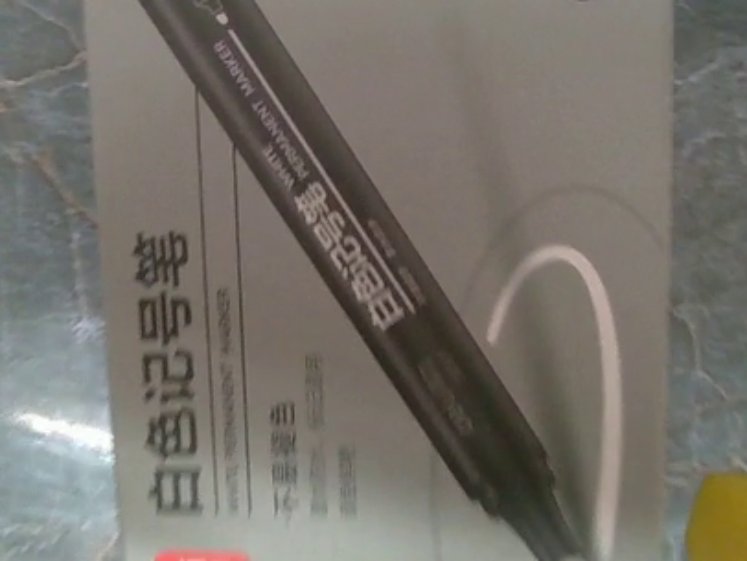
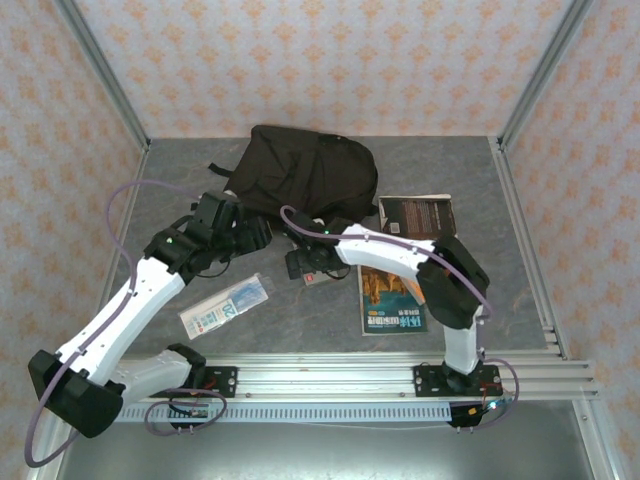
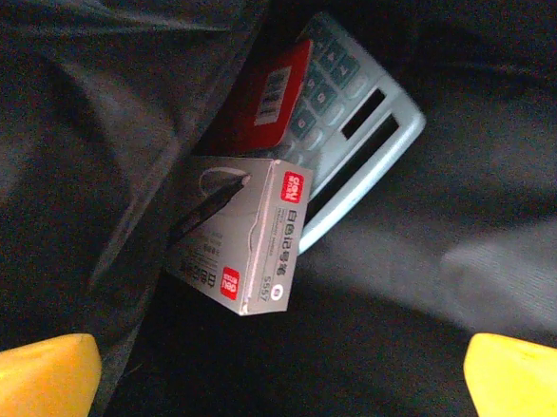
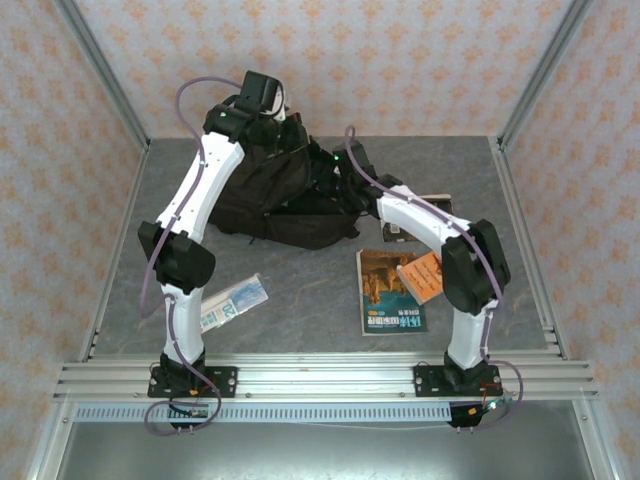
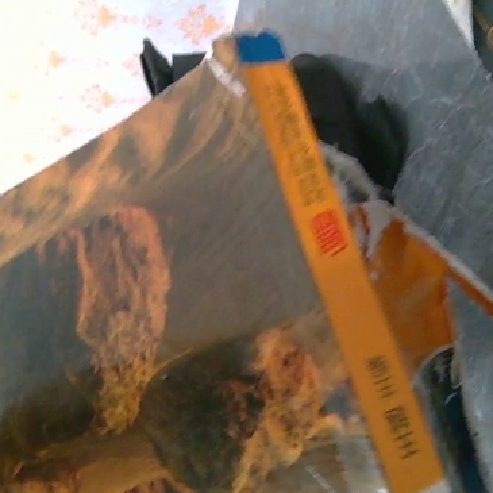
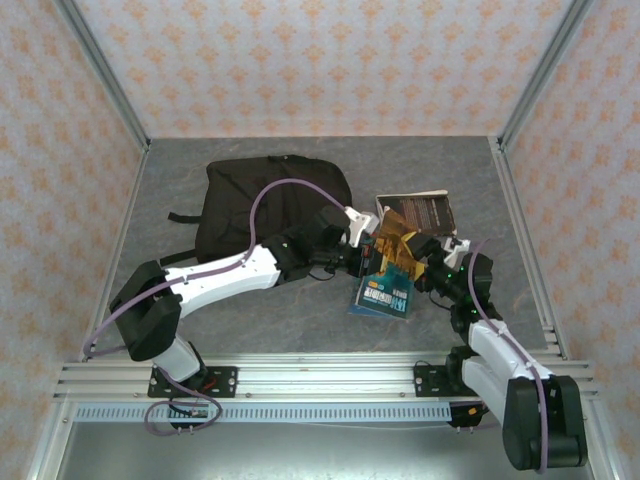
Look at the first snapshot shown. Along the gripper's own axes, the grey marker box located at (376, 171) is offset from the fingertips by one centimetre right, four centimetres up and three centimetres forward.
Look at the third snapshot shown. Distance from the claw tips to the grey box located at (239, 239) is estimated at nine centimetres.
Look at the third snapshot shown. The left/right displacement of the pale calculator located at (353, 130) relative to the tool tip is three centimetres right.
